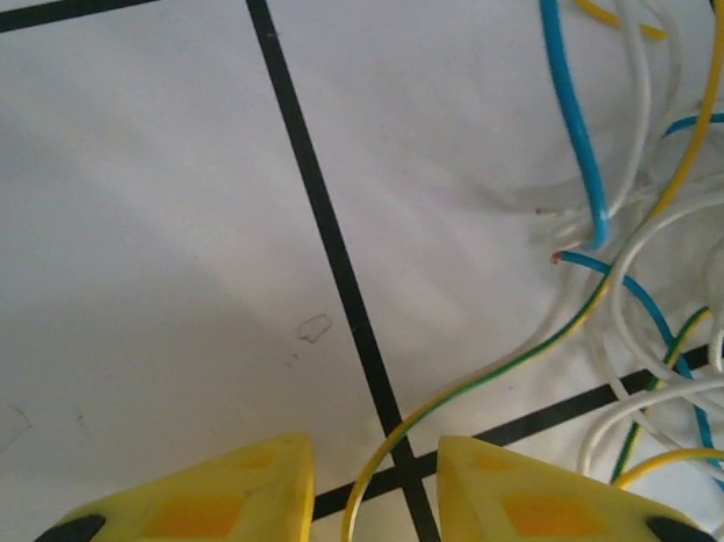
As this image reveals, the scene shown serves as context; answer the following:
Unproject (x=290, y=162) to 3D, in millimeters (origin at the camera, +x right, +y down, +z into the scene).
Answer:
(-14, -20, 101)

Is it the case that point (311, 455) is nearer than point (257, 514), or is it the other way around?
point (257, 514)

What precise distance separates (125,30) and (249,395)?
71 millimetres

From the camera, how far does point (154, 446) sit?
9.2 centimetres

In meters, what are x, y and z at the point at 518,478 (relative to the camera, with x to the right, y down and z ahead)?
(0.022, 0.029, 0.074)

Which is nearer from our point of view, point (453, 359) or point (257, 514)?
point (257, 514)

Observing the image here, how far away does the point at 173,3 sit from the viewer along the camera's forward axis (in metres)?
0.101

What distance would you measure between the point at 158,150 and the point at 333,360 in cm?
5.0

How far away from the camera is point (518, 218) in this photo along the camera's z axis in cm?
10.6

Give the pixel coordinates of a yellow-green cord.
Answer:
[503,371]

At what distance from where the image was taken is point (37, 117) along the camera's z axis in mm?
95

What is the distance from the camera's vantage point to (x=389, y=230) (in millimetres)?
102

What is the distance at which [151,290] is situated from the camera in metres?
0.095

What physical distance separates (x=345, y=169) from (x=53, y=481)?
0.074 metres

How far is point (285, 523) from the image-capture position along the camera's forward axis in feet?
0.226

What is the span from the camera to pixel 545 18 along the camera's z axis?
0.366 feet

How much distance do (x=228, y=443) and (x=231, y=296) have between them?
1.01 inches

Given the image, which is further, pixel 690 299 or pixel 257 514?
pixel 690 299
